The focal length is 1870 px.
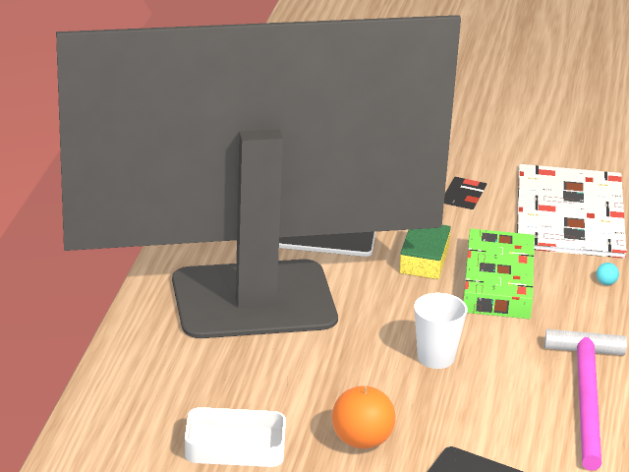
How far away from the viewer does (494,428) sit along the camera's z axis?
243.3 cm

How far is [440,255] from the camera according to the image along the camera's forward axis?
8.879 feet

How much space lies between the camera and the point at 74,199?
2510mm

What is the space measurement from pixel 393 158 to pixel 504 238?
280 millimetres

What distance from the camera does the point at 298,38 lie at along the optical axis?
8.006ft

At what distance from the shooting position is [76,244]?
2.549m

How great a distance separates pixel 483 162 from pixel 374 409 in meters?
0.775

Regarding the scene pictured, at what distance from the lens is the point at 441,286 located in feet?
8.882

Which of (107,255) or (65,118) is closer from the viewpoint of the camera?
(65,118)

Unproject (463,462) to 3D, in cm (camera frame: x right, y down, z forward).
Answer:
(18.8, 28.6, 235.8)

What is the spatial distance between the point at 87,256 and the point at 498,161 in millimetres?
1434

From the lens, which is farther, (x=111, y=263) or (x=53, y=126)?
(x=53, y=126)

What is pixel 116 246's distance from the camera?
8.407ft

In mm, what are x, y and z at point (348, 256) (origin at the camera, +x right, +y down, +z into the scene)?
(50, 30, 2765)

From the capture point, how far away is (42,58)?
4.993 meters

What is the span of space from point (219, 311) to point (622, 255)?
62.4cm

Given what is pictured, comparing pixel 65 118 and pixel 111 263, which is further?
pixel 111 263
